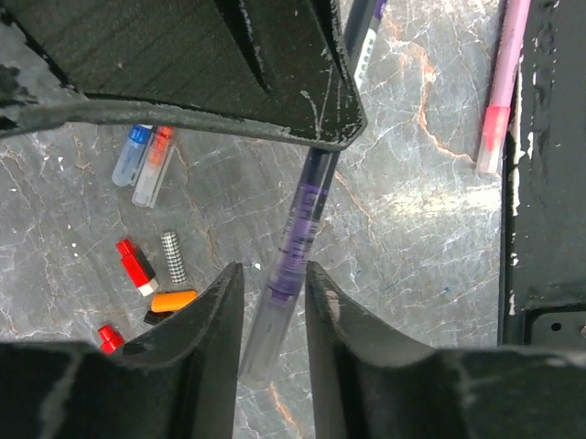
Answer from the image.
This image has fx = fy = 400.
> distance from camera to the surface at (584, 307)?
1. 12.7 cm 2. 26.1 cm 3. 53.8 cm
2. 26.1 cm
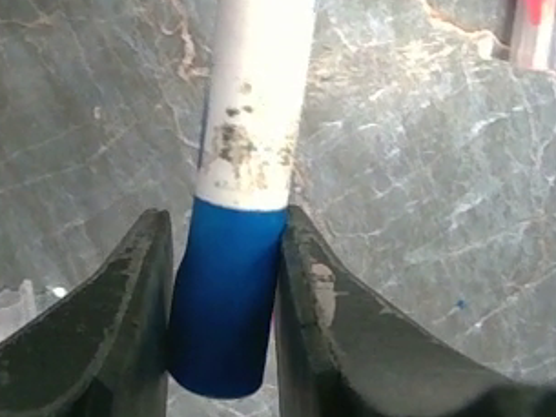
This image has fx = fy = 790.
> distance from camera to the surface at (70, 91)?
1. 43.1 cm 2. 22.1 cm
2. 22.1 cm
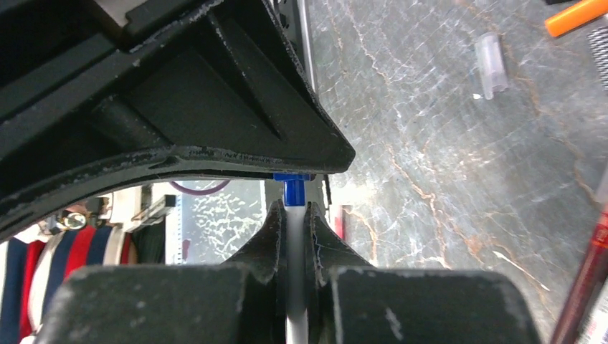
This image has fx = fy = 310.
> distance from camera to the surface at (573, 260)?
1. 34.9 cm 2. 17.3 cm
2. 17.3 cm
